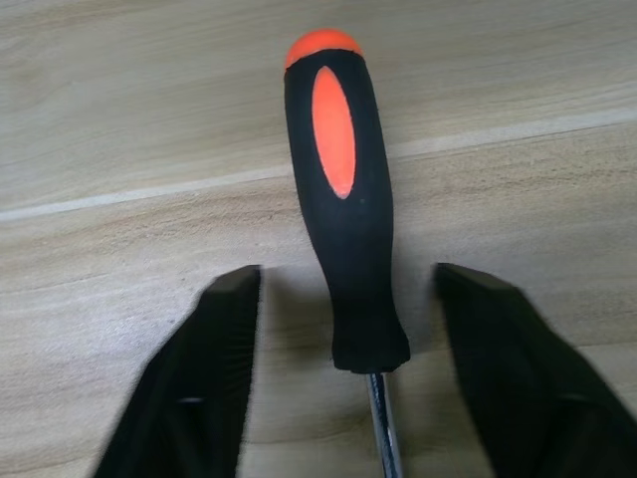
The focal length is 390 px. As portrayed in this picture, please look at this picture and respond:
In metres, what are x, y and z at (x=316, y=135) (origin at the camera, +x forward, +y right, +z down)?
(0.097, -0.001, -0.026)

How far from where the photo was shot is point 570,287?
106 millimetres

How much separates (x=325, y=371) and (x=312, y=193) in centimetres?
4.9

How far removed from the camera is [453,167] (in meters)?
0.116

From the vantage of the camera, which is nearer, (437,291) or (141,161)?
(437,291)

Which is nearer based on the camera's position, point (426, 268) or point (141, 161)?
point (426, 268)

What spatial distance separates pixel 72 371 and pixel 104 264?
0.112 ft

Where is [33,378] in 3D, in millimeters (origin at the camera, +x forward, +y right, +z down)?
(121, -89, 43)

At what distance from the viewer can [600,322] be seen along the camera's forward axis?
10.4cm

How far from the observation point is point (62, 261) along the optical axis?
0.418ft

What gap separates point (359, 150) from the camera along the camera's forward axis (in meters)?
0.095

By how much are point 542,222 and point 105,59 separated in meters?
0.160

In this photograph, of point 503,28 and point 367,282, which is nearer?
point 367,282

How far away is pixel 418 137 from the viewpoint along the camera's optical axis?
0.390 ft

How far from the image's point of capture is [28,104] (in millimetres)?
145

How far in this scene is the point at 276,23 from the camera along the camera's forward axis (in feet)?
0.442

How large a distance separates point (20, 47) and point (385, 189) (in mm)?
155

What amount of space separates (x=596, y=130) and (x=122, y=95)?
0.155 m

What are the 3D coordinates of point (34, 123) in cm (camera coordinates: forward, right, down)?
(14.3, -10.5, -4.3)

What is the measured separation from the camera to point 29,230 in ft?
0.432

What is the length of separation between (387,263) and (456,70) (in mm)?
69
